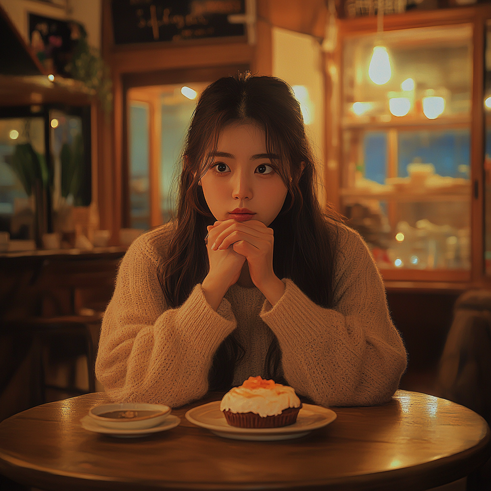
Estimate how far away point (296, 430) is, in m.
1.024
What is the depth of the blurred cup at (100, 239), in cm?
378.9
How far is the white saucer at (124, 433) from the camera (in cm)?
99.4
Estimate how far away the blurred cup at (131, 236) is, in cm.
401.2
